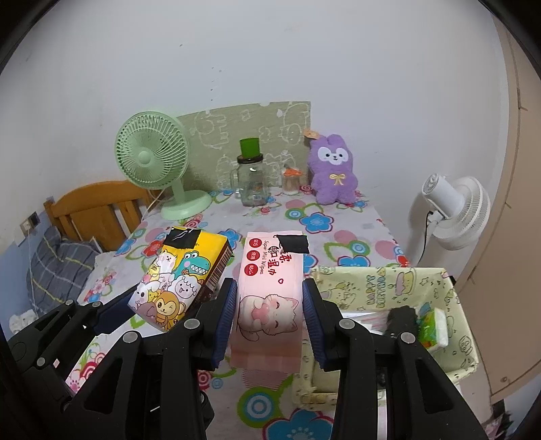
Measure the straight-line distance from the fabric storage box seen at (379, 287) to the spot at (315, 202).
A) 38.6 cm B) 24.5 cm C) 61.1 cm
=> A
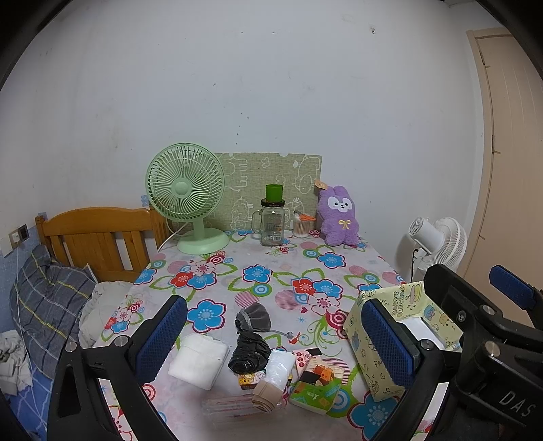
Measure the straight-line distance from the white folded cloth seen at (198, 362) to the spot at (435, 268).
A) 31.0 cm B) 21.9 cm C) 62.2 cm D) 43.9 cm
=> A
